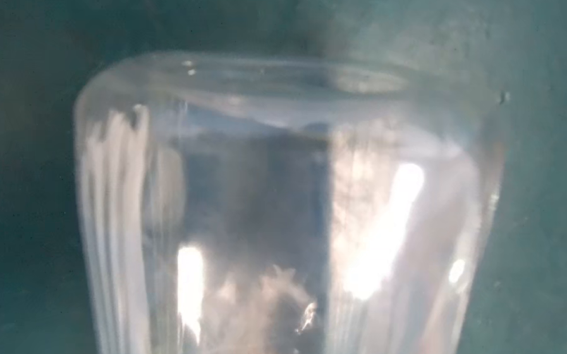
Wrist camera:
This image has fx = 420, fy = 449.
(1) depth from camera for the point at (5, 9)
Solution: Roughly 9.6 centimeters
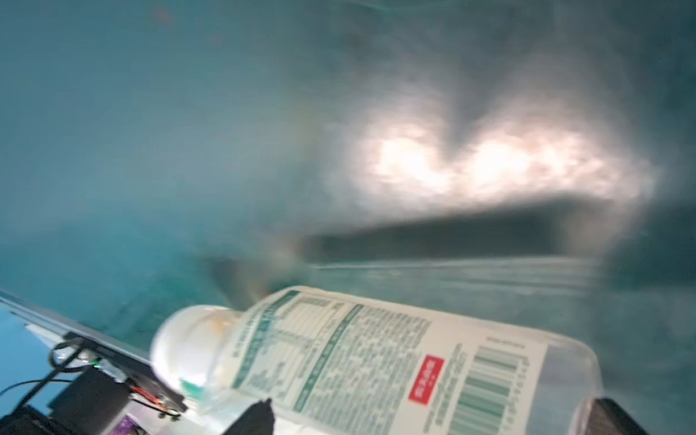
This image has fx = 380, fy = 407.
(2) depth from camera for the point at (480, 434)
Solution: Roughly 9.3 centimeters
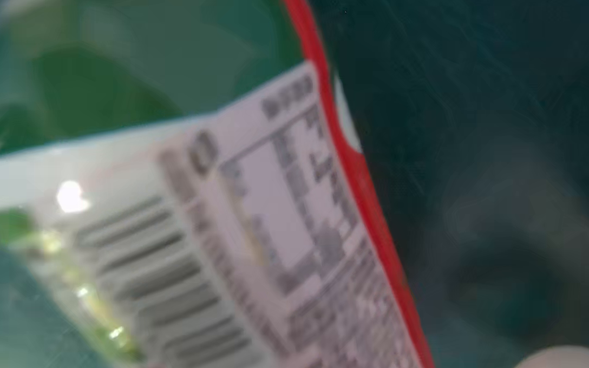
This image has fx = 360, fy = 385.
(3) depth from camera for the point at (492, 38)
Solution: Roughly 9.3 centimeters
